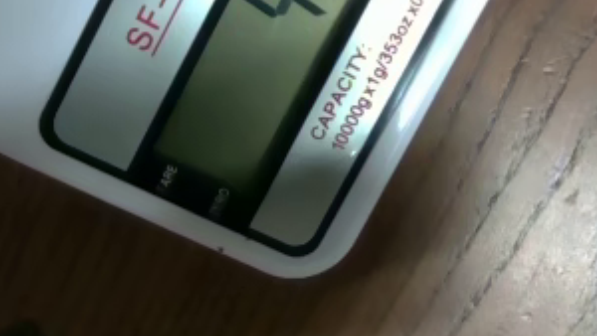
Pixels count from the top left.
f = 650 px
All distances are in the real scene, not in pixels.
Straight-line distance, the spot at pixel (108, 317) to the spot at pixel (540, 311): 98 mm.
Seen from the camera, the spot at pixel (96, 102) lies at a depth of 120 mm.
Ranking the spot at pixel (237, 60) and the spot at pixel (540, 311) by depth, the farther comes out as the spot at pixel (540, 311).
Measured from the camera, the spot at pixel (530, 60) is 138 mm away.
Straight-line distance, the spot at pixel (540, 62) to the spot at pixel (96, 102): 92 mm.
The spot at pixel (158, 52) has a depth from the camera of 119 mm.
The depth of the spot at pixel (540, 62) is 138 mm.
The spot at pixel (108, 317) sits 150 mm from the camera.
